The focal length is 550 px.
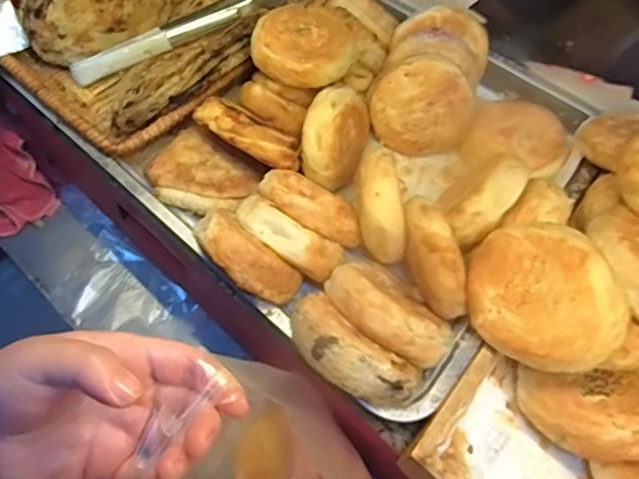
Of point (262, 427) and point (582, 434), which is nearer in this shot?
point (582, 434)

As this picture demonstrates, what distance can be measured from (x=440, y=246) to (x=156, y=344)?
225 mm

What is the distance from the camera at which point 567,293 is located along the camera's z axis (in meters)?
0.404

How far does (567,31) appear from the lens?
60.1 centimetres

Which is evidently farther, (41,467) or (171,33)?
(171,33)

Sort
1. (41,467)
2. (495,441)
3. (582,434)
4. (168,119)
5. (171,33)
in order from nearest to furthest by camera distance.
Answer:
(41,467) < (582,434) < (495,441) < (168,119) < (171,33)

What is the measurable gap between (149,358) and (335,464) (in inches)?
8.08

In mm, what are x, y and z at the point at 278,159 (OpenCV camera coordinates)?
(-38, -74, 489)

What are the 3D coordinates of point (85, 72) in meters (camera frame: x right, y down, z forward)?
(-0.260, -0.185, 0.568)

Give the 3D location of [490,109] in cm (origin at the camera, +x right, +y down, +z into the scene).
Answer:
(18.1, -14.2, 59.4)

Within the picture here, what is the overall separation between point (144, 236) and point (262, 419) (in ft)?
0.762

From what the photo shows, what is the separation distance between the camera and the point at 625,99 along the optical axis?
543 millimetres

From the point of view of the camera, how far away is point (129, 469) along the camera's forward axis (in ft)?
0.989

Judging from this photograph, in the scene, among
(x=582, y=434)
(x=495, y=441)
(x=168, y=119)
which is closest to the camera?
(x=582, y=434)

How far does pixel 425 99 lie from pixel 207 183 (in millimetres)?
236

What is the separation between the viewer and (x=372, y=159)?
46.6cm

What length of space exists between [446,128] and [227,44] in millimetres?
241

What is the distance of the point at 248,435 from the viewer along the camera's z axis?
50.3 centimetres

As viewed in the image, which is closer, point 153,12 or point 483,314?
point 483,314

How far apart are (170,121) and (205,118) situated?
4.8cm

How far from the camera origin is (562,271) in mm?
408

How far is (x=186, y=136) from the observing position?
1.764 feet

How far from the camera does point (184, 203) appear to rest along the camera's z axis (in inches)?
20.08
